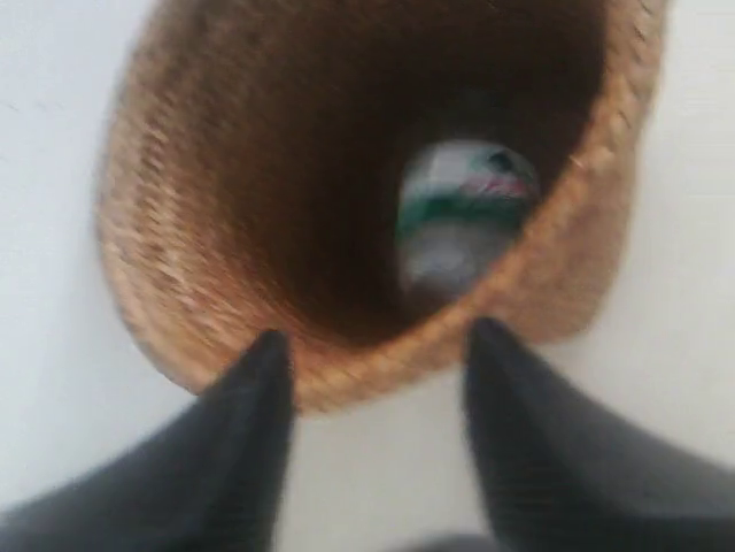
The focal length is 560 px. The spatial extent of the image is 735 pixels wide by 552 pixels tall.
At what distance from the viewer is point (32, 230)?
11.77 inches

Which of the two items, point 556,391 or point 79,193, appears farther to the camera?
point 79,193

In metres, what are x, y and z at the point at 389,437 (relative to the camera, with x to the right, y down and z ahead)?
(0.018, 0.138, 0.418)

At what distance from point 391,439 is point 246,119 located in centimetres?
24.8

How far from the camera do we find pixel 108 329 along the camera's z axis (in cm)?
34.1

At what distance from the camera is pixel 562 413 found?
0.083 m

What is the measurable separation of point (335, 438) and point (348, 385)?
0.275 meters

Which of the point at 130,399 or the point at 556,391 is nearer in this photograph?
the point at 556,391

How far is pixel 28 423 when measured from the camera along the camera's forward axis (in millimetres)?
323

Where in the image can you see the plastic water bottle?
(465,214)

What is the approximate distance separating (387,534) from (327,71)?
31.7 cm

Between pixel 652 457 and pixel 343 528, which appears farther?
pixel 343 528

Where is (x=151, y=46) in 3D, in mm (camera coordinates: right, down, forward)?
(-117, -111, 312)

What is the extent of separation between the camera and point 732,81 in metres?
0.361

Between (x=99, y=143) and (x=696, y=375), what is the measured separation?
14.27 inches

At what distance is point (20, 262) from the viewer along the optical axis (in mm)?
299

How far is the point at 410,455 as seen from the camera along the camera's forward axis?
0.406 metres

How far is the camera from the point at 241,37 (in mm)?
326
